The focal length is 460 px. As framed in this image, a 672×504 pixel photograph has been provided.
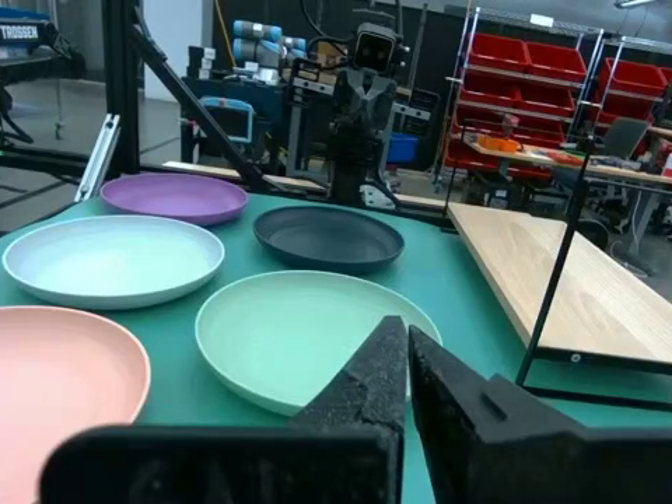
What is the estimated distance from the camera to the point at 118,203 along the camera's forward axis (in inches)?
23.86

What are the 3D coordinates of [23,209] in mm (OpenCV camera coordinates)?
(-1903, -260, 2824)

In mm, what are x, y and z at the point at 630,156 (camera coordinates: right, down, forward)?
(2254, -734, 3346)

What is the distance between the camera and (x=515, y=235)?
598mm

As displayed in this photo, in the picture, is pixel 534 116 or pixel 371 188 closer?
pixel 371 188

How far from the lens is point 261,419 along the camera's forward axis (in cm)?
29.8

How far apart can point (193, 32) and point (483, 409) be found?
4.574m

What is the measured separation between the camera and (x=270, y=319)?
39.8 cm

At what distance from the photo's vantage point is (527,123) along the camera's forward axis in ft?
12.161

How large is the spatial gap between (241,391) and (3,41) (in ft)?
2.478

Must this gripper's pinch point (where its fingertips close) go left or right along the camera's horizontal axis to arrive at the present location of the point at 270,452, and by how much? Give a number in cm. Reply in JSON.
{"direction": "left", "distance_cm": 2.0}

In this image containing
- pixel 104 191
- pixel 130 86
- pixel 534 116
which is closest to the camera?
pixel 104 191

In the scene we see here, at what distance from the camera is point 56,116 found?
4.314 m

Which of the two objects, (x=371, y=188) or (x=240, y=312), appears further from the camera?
(x=371, y=188)

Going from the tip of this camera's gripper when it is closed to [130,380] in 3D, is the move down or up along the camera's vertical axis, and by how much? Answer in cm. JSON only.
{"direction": "down", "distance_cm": 6.4}

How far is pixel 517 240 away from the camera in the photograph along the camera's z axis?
1.924ft

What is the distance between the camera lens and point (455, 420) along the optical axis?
0.066m

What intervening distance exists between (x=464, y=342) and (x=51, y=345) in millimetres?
336

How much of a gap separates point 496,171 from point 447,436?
3.217 meters

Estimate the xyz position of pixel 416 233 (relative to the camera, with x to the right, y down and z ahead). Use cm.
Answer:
(12.2, -2.8, 67.7)

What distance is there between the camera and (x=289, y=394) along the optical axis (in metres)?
0.325

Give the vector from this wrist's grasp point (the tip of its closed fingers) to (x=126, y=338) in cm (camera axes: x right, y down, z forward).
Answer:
(-16.2, 4.1, 21.5)

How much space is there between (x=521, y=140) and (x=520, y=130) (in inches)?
5.76

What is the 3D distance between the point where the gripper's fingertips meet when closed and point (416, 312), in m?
0.303

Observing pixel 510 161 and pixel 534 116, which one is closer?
pixel 510 161

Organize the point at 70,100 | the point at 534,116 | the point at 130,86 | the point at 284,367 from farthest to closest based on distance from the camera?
the point at 70,100
the point at 534,116
the point at 130,86
the point at 284,367

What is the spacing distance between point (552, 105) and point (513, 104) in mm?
342
